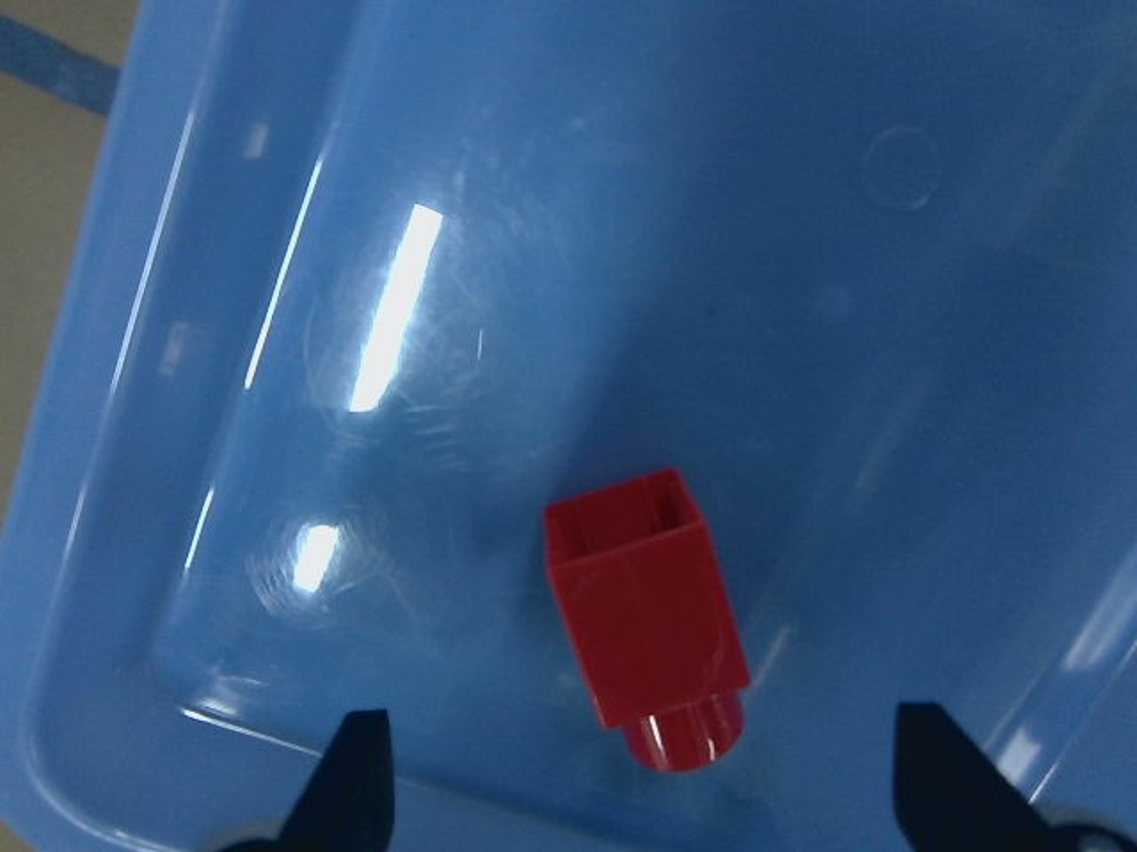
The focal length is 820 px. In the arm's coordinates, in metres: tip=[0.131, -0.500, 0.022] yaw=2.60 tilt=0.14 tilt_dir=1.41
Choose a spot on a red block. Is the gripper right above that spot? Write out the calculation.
Red block: at (633, 567)
Going straight down, the gripper lands at: (636, 719)
Error right in the picture ~ -0.001 m
Error up in the picture ~ 0.032 m
Picture right, in the arm's axes = (cos(yaw), sin(yaw)) = (cos(2.60), sin(2.60)) = (-0.857, 0.516)
Picture up, in the arm's axes = (-sin(yaw), cos(yaw)) = (-0.516, -0.857)
Move = error right * picture right + error up * picture up = -0.001 * (-0.857, 0.516) + 0.032 * (-0.516, -0.857) = (-0.016, -0.028) m
Goal = tip + move = (0.131, -0.500) + (-0.016, -0.028) = (0.115, -0.528) m
Length of the move = sqrt((-0.016)**2 + (-0.028)**2) = 0.032 m
Lined up (within 0.02 m)? 0.032 >= 0.02, so no
